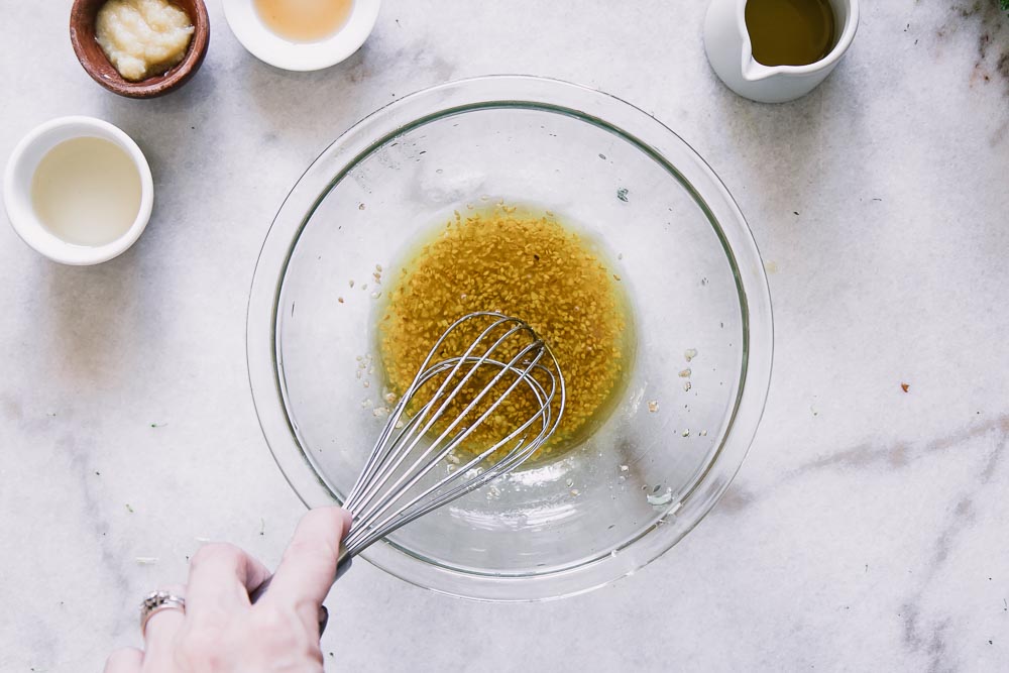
Depth to the clear glass bowl rim at (646, 143), please.
1: 349 mm 2: 536 mm
-> 2
Find the distance between the stainless steel whisk at (431, 445) and the camera.
1: 150 mm 2: 542 mm 3: 285 mm
-> 2
Give the 3D distance separating the stainless steel whisk at (431, 445) and the clear glass bowl rim at (646, 143).
1: 41 mm 2: 172 mm 3: 84 mm
-> 2
The glass mixing bowl at (655, 266) is less than 900 mm from camera, true?
1: Yes 2: No
-> 1
Determine whether the spot at pixel (345, 449) is located at a distance greater than 1200 mm from the camera.
1: Yes 2: No
-> 2
Based on this photo, what's the distance between the glass mixing bowl at (655, 266) and the spot at pixel (635, 293)?
1: 28 mm 2: 16 mm 3: 77 mm 4: 46 mm
-> 2
How far is the spot at pixel (345, 449) located from the spot at pixel (356, 442)? Roughly is fine.
-> 7 mm
